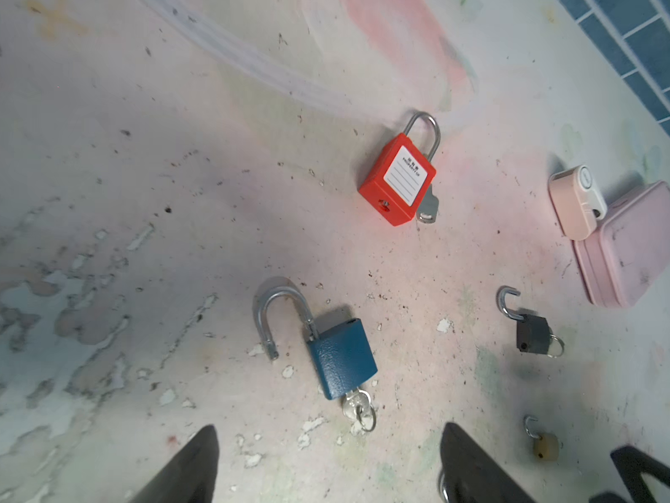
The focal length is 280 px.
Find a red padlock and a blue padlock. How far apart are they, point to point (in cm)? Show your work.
Red padlock: at (395, 187), depth ≈ 19.1 cm
Blue padlock: at (342, 356), depth ≈ 17.4 cm
Offset in the image plane ≈ 10.8 cm
Depth offset = 19.1 - 17.4 = 1.7 cm
Distance = √(offset in the image plane² + depth offset²) = √(10.8² + 1.7²) = 10.9 cm
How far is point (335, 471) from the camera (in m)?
0.180
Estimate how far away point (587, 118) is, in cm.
34.8
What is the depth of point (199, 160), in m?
0.161
